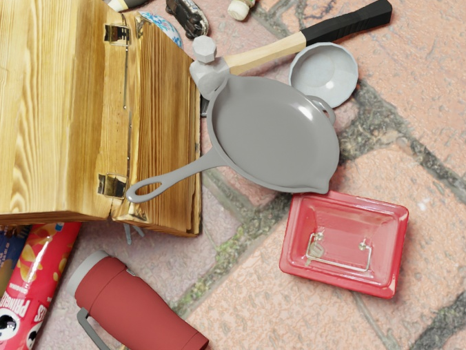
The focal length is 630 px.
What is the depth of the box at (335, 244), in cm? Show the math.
Edges: (284, 231), (402, 256)
Physical size ≈ 16.4 cm
Size in pixels = sqrt((402 - 284)^2 + (256 - 231)^2) = 121 px
Depth = focal length * physical size / size in pixels = 630 * 16.4 / 121 = 85.4 cm
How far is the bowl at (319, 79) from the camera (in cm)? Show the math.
Edges: (295, 56), (355, 86)
Physical size ≈ 10.3 cm
Size in pixels = sqrt((355 - 295)^2 + (86 - 56)^2) = 67 px
Depth = focal length * physical size / size in pixels = 630 * 10.3 / 67 = 96.9 cm
